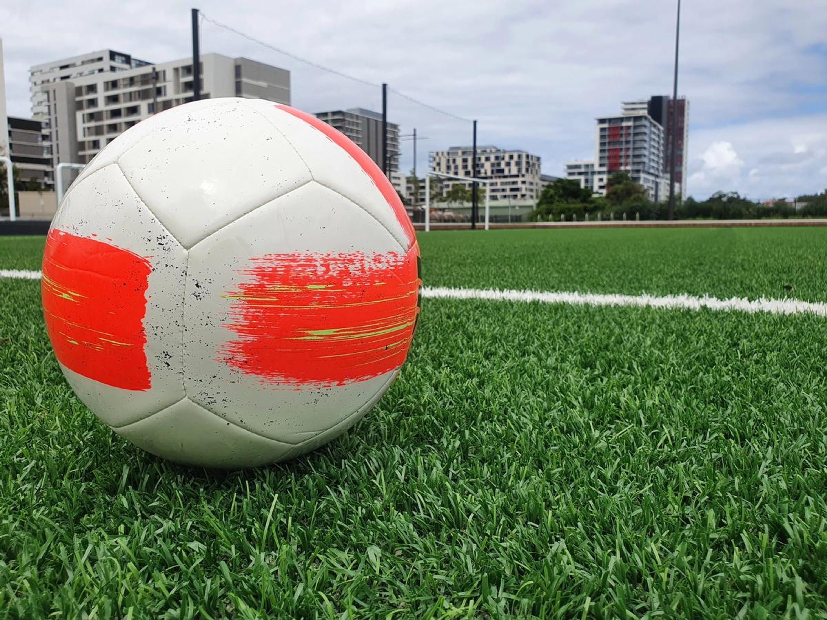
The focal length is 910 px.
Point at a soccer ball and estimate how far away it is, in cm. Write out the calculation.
Pixel: (231, 284)
Opposite edges: (45, 313), (416, 250)
Size in pixels = √((416 - 45)² + (313 - 250)²) = 376 px
Real size ≈ 22.0 cm
Depth = focal length · real size / size in pixels = 910 · 22.0 / 376 = 53.2 cm
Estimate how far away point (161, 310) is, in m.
0.52
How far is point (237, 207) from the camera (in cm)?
51.8
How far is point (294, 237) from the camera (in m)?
0.53
